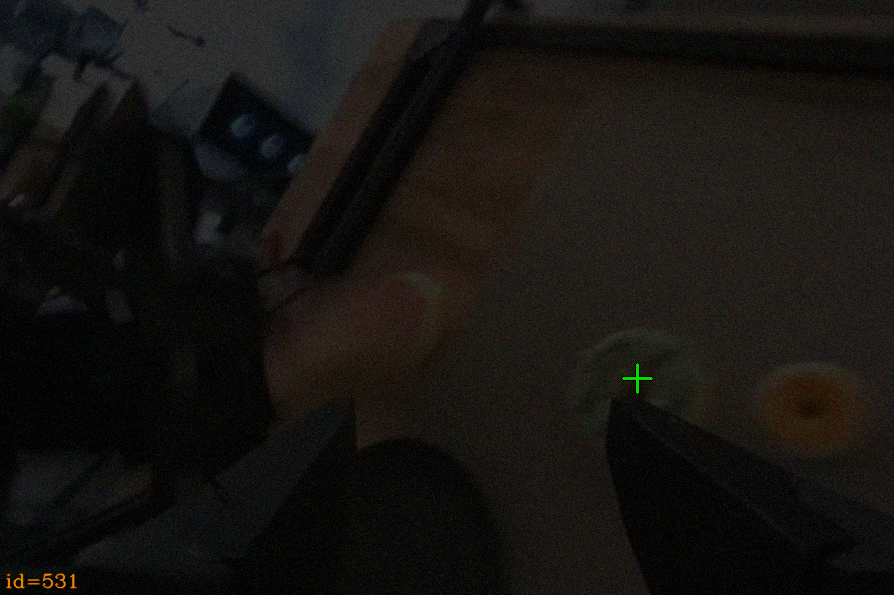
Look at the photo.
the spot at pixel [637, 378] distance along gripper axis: 9.8 inches
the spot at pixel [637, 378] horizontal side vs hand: right
